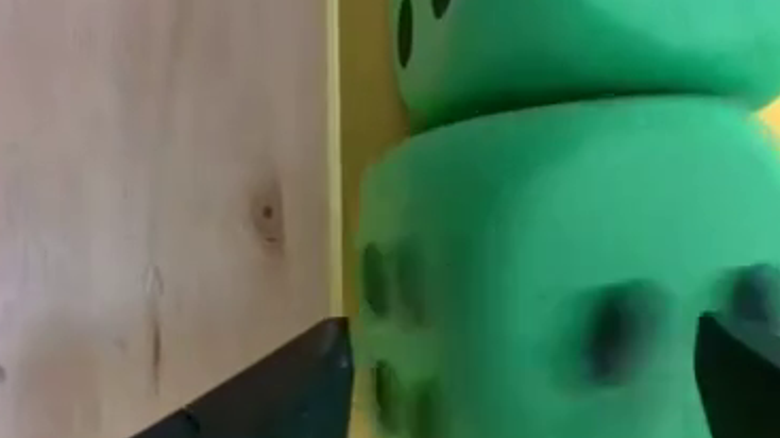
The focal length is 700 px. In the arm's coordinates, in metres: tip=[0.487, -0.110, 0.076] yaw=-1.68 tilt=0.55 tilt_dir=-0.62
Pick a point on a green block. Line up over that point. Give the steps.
Green block: pixel (579, 222)
Where the gripper would land: (540, 355)
Error right in the image ≈ 0.004 m
Error up in the image ≈ 0.021 m
Image right, in the arm's axes = (cos(yaw), sin(yaw)) = (cos(-1.68), sin(-1.68)) = (-0.109, -0.994)
Image up, in the arm's axes = (-sin(yaw), cos(yaw)) = (0.994, -0.109)
Move = error right × image right + error up × image up = 0.004 × (-0.109, -0.994) + 0.021 × (0.994, -0.109) = (0.020, -0.006) m
Target = tip + move = (0.487, -0.110) + (0.020, -0.006) = (0.507, -0.116) m
Length of the move = √(0.020² + (-0.006)²) = 0.021 m
Lined up already (within 0.02 m)? 0.021 ≥ 0.02, so no
